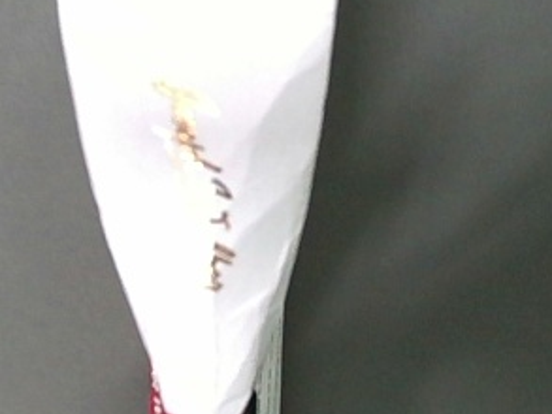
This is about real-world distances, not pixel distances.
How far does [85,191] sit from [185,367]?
9.2 cm

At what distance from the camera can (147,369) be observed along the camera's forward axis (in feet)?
0.727

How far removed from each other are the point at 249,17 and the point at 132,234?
0.039 meters

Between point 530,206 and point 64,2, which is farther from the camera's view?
point 530,206

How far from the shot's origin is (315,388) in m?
0.224

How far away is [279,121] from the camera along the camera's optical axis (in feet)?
0.356

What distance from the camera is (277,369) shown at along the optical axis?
22.0cm

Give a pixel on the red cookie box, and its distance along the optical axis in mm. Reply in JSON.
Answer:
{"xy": [202, 155], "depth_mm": 109}

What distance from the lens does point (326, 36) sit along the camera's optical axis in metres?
0.106

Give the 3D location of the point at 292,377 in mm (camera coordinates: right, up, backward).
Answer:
(5, -51, -223)

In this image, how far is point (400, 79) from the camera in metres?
0.191

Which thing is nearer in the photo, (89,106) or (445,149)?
(89,106)

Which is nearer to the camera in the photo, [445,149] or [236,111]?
[236,111]

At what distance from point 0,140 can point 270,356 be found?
97 mm

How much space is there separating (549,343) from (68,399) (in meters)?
0.146

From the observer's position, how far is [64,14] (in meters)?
0.107

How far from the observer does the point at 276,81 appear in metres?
0.106

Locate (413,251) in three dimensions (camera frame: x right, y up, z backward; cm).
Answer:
(3.9, -1.2, -20.8)
